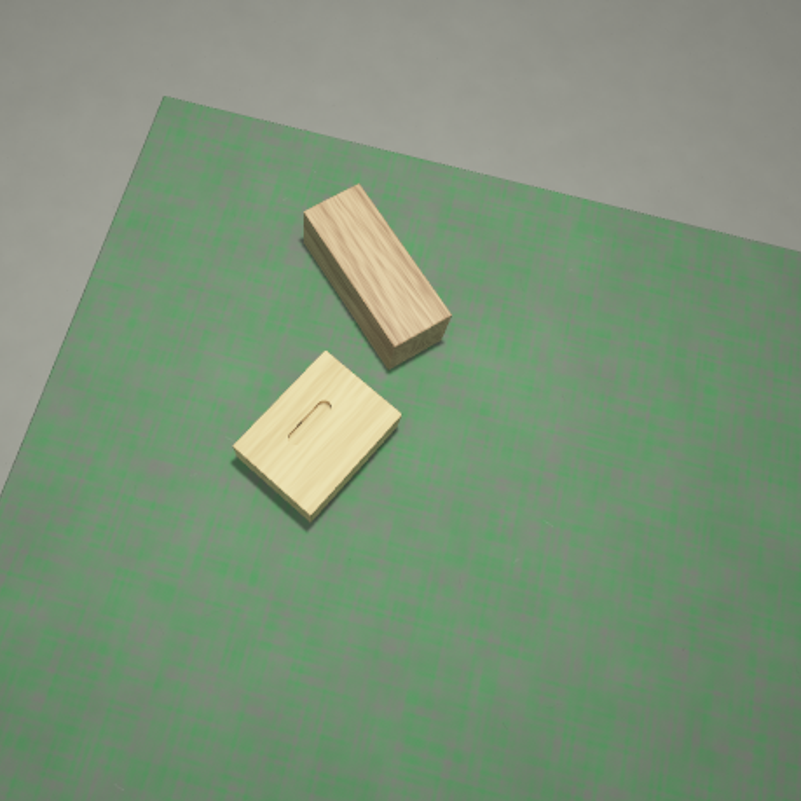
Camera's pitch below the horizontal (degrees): 70
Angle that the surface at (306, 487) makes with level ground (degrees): 0
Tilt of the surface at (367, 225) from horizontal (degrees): 0
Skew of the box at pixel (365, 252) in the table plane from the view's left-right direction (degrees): 57
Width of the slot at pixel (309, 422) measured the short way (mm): 11
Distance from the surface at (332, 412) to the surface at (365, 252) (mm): 129
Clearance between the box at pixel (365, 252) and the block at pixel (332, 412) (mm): 31
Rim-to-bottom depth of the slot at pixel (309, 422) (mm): 7
